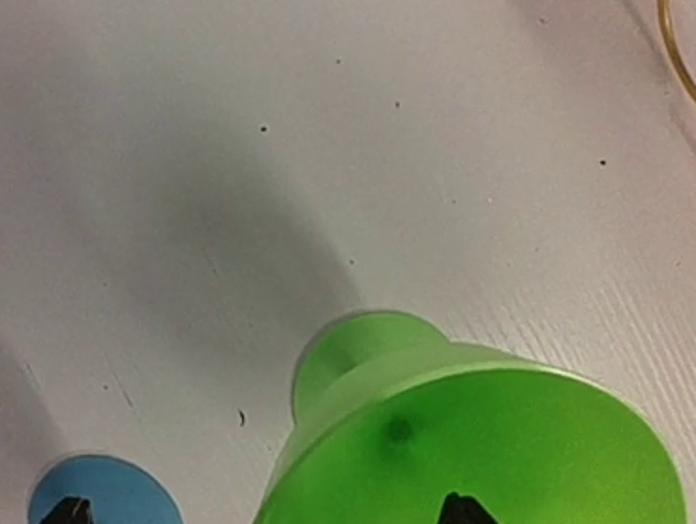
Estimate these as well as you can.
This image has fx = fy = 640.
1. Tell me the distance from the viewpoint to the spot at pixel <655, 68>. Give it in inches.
About 10.9in
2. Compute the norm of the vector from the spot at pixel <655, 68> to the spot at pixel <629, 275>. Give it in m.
About 0.099m
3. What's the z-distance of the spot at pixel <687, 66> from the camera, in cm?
About 27.7cm
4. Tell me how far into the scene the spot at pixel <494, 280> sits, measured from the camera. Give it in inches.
About 10.7in
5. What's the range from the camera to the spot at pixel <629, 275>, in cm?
About 27.5cm
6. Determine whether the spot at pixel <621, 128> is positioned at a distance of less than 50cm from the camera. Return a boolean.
True
